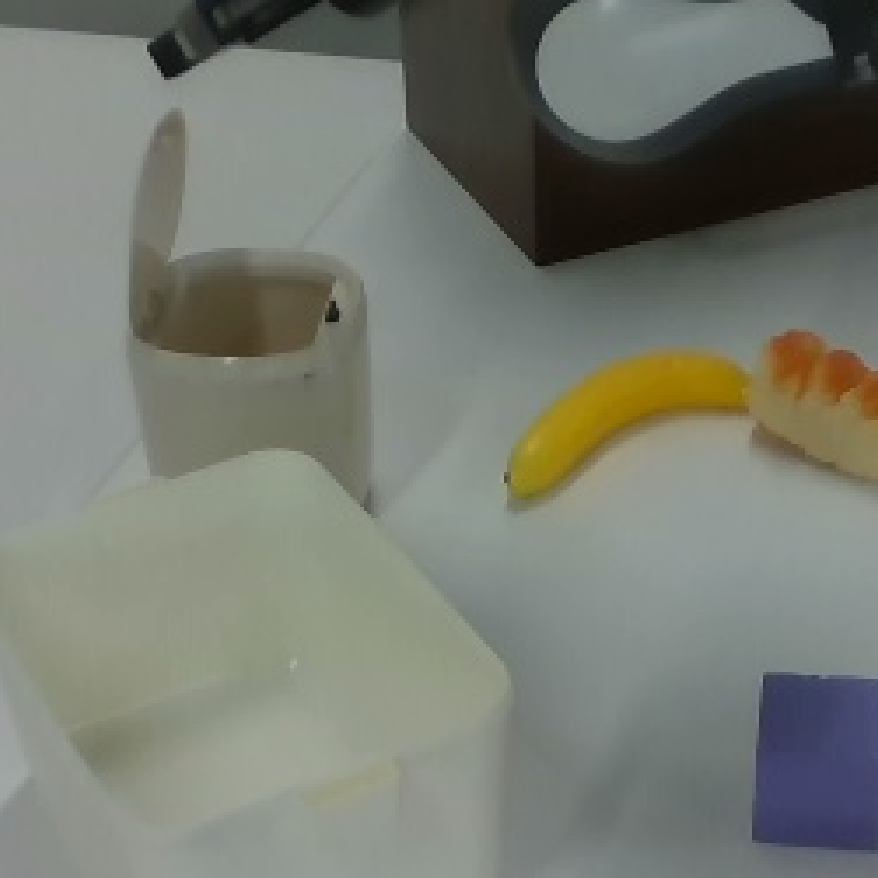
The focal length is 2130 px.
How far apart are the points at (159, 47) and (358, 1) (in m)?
0.13
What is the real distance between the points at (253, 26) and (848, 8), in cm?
34.3
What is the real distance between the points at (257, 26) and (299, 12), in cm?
3.2
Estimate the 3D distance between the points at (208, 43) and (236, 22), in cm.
2.6
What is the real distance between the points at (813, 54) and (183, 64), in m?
0.38
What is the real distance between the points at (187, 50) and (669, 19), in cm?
32.3
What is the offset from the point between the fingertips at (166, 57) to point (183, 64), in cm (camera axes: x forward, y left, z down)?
-1.2, -1.0, 0.7
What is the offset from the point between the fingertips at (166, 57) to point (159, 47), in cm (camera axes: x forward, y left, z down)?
-1.9, 0.2, -0.1
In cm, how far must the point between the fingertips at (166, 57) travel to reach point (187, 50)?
3.0
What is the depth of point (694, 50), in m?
0.88
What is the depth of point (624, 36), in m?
0.88
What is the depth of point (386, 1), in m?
1.04
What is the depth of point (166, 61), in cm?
111.9
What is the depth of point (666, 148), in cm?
92.5
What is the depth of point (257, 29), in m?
1.08
